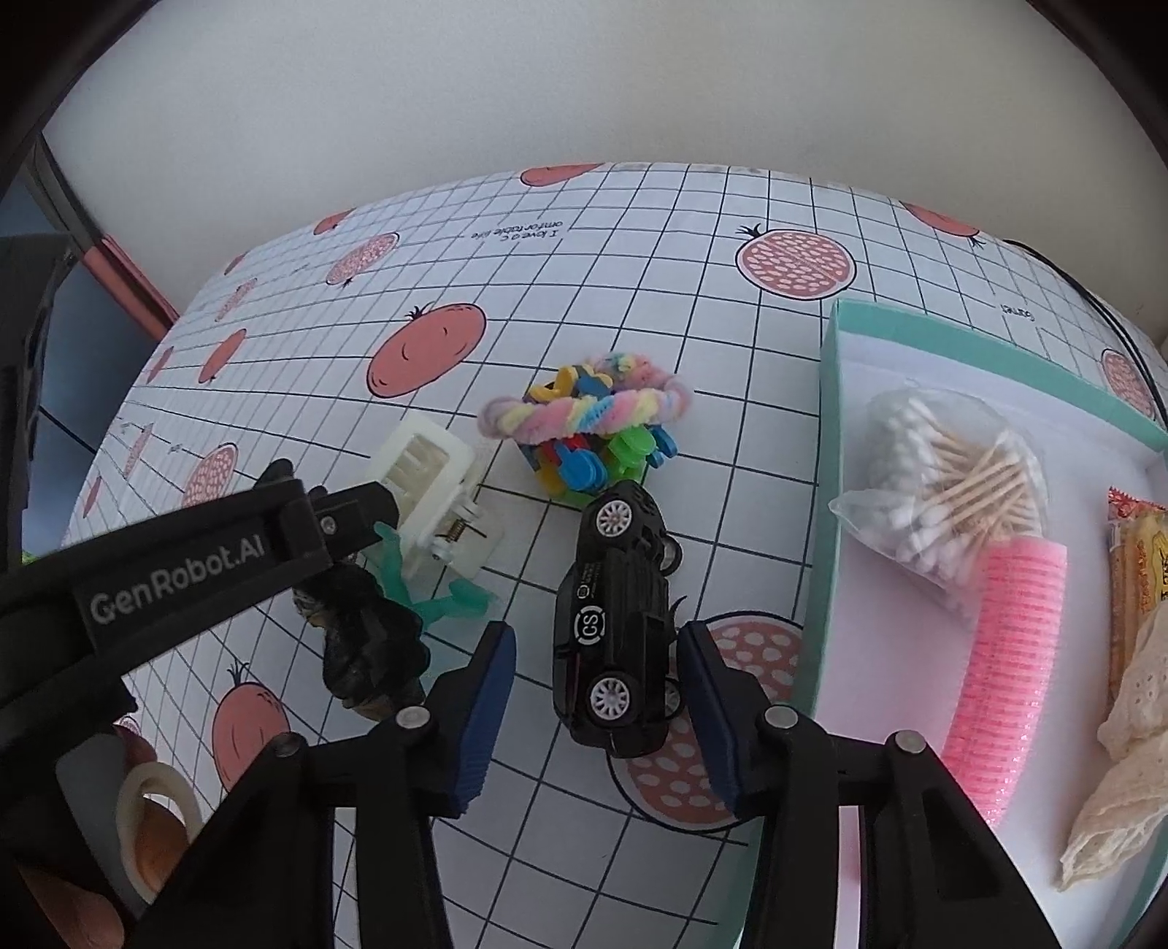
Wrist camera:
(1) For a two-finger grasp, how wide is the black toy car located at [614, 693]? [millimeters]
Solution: 31mm
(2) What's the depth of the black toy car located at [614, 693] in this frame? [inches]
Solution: 3.8in
